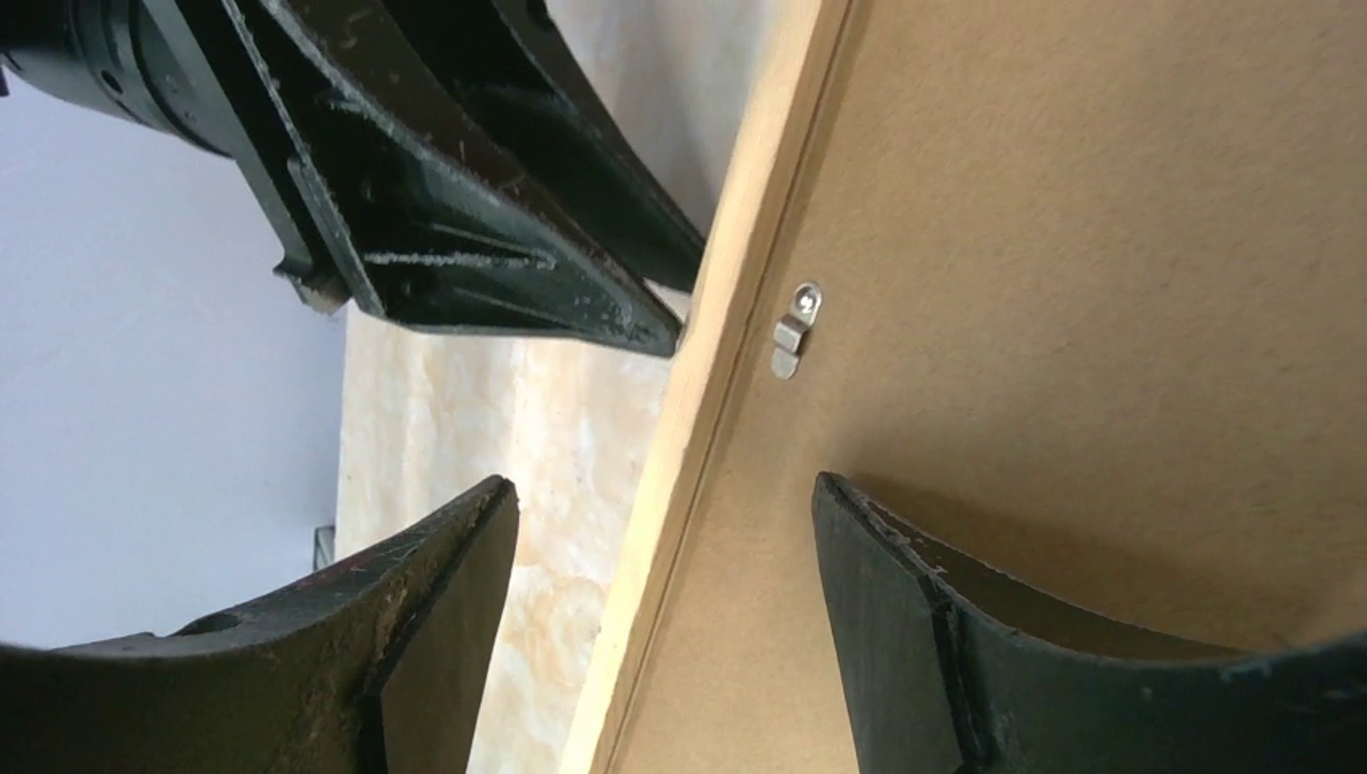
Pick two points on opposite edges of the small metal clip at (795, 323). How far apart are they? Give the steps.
True span: about 2.3 cm
Edge pixels: (776, 374), (811, 282)
Span in pixels = sqrt((811 - 776)^2 + (374 - 282)^2) = 98 px
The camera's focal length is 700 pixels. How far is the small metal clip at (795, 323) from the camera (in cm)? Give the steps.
Depth = focal length * true span / span in pixels = 700 * 2.3 / 98 = 16.4 cm
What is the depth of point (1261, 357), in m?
0.095
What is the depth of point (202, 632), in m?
0.070
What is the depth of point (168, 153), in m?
0.483
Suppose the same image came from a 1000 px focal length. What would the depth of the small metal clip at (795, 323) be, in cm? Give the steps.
Depth = focal length * true span / span in pixels = 1000 * 2.3 / 98 = 23.5 cm
